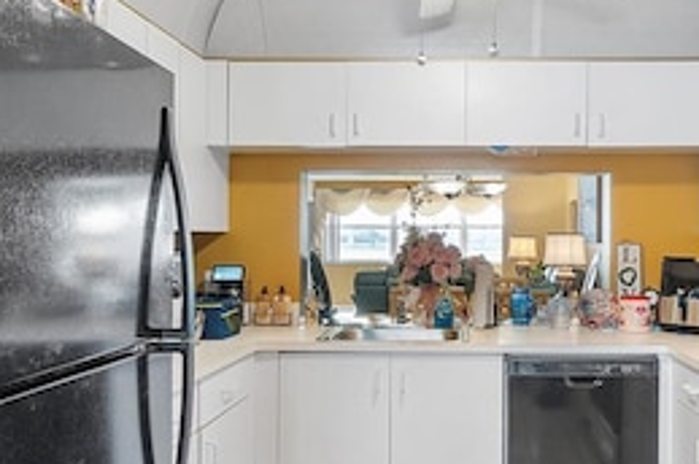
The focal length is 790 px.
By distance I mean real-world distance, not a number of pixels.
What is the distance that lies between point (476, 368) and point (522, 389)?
20cm

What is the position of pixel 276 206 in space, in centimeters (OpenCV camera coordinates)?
(-33, -12, 395)

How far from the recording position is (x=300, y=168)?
3.92m

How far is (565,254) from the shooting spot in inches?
146

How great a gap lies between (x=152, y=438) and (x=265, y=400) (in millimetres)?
1729

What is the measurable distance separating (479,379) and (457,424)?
203mm

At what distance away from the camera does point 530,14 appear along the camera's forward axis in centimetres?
335

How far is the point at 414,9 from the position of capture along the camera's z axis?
3393 millimetres

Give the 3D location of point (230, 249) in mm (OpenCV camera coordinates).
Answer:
(-554, 87, 3969)

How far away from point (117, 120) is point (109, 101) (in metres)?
0.04

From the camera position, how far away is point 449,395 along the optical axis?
309 cm

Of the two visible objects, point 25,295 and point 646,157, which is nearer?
point 25,295

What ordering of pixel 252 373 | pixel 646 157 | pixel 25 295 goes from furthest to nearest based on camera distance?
pixel 646 157 → pixel 252 373 → pixel 25 295

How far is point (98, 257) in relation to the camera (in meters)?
1.27

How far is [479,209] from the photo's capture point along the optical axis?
3.78 meters

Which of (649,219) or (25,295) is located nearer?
(25,295)

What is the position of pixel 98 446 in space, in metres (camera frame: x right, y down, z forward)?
(-0.38, 0.33, 1.28)

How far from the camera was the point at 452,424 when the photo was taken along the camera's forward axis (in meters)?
3.09

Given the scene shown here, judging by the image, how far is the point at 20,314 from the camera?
3.54 feet

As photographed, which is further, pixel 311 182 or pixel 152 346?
pixel 311 182

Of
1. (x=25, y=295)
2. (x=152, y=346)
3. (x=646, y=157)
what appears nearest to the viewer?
(x=25, y=295)

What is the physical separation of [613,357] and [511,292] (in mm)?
837

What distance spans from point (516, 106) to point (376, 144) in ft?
2.12
